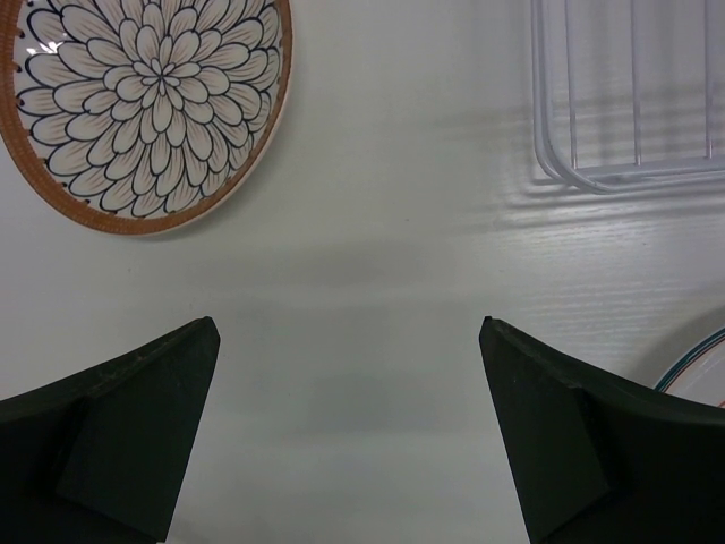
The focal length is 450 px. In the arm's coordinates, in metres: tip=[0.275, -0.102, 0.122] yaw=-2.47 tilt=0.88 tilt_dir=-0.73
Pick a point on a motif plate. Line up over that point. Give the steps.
Motif plate: at (697, 374)
Going straight down, the gripper lands at: (393, 303)
Error right in the image ≈ 0.159 m
Error up in the image ≈ -0.036 m
Image right, in the arm's axes = (cos(yaw), sin(yaw)) = (cos(-2.47), sin(-2.47)) = (-0.783, -0.622)
Image up, in the arm's axes = (-sin(yaw), cos(yaw)) = (0.622, -0.783)
Move = error right × image right + error up × image up = 0.159 × (-0.783, -0.622) + (-0.036) × (0.622, -0.783) = (-0.147, -0.071) m
New position = tip + move = (0.275, -0.102) + (-0.147, -0.071) = (0.128, -0.173) m
Length of the move = √((-0.147)² + (-0.071)²) = 0.163 m
Lined up before the move (within 0.02 m)? 0.163 ≥ 0.02, so no
